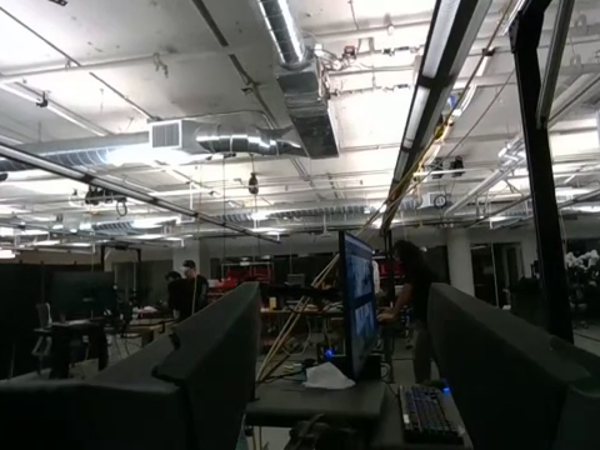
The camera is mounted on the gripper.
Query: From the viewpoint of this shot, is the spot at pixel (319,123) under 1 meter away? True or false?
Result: false
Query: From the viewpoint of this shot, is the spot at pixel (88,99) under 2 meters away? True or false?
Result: false
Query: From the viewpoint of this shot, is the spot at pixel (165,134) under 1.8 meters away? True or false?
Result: false
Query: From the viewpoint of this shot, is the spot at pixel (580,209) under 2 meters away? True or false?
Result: false
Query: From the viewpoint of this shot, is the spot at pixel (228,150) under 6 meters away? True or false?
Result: true
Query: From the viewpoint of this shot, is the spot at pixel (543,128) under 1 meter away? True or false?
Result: true
